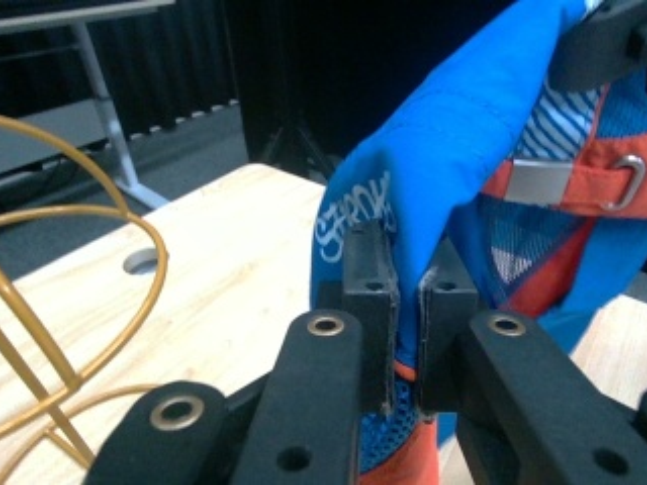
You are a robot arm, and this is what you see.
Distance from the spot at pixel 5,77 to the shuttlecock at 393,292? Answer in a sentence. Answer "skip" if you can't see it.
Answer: skip
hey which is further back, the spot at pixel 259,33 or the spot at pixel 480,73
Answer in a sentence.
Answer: The more distant is the spot at pixel 259,33.
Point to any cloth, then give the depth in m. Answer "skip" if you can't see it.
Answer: 447,172, 0.11 metres
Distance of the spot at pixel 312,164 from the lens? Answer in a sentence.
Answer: I'd say 1.75 metres.
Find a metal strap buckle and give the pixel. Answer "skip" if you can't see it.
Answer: 538,182
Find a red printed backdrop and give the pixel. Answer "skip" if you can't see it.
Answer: skip
